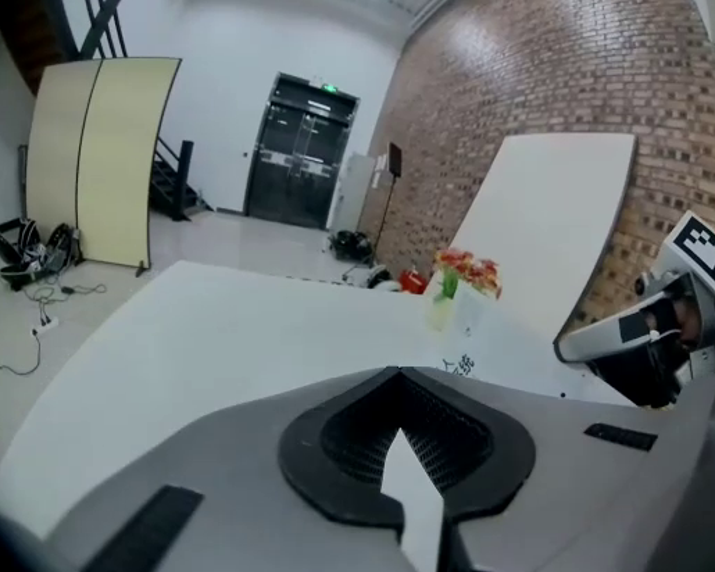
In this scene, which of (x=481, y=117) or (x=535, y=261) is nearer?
(x=535, y=261)

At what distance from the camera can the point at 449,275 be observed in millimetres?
441

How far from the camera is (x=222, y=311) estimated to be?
0.35 meters

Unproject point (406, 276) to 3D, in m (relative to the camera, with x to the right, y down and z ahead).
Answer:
(0.465, -0.084, 1.978)

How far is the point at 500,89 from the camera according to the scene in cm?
106.2

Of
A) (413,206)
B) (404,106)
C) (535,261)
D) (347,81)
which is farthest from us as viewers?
(347,81)

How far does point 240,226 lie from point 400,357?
423.6 cm

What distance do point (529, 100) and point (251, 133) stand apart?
4.94 meters

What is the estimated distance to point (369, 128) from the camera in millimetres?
4153

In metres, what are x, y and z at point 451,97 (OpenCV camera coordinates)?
(0.983, -2.128, 1.659)

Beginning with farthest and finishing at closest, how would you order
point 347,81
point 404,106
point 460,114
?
point 347,81, point 404,106, point 460,114

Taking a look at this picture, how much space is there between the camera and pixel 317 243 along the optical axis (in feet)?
13.00

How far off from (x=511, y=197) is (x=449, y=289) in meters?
1.00

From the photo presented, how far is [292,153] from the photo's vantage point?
417.9cm

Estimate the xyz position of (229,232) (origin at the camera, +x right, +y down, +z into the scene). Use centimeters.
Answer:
(-213.8, -83.5, 324.2)

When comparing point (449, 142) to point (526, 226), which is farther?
point (449, 142)

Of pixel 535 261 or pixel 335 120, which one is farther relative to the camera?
pixel 335 120

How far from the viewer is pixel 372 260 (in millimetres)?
3160

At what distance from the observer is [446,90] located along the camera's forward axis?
175.2cm

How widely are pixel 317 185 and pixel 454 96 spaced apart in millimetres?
3614

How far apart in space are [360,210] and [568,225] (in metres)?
3.83

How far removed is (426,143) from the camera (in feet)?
6.90

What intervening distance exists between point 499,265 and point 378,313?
86.4cm
